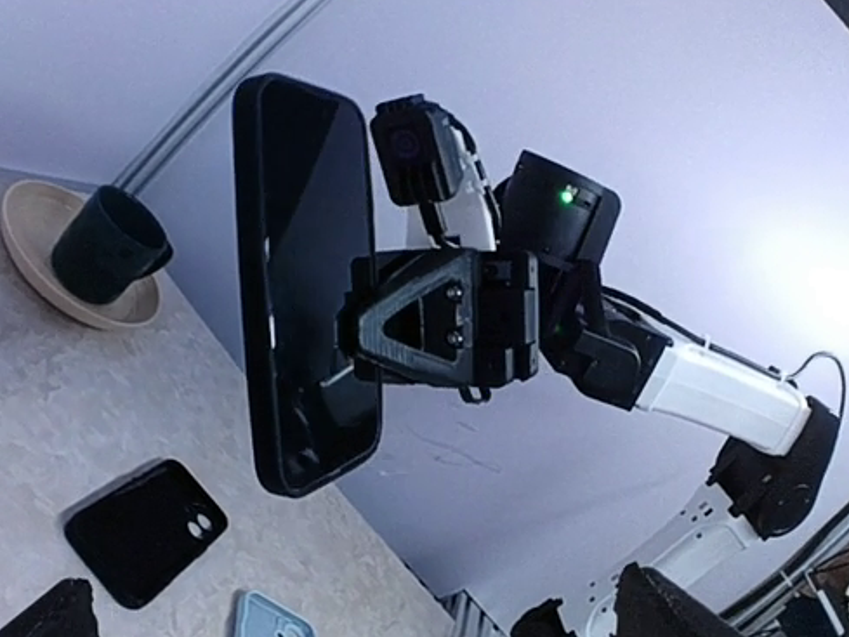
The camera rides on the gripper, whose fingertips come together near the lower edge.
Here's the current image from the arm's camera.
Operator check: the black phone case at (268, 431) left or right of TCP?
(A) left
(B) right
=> (A) left
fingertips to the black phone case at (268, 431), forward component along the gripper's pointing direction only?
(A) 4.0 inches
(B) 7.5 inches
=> (A) 4.0 inches
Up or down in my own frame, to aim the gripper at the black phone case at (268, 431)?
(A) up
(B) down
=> (B) down
